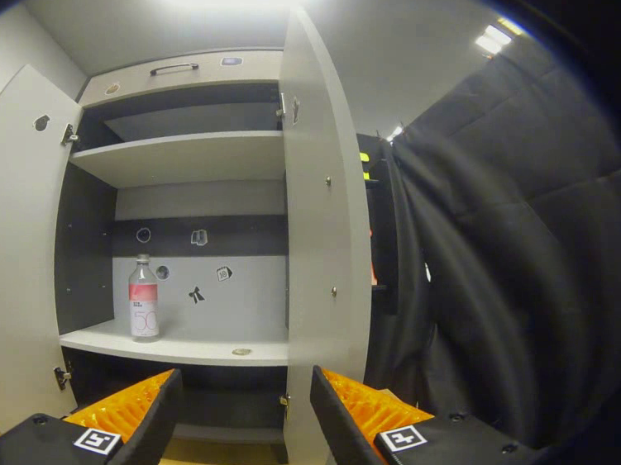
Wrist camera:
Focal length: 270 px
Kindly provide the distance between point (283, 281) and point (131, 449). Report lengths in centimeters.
Just about 65.3 cm.

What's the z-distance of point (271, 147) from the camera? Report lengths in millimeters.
Estimated at 530 mm.

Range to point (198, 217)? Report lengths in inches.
That's 26.4 in.

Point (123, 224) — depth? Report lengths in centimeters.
Its depth is about 61.0 cm.

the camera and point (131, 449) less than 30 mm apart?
No

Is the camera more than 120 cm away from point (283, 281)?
No

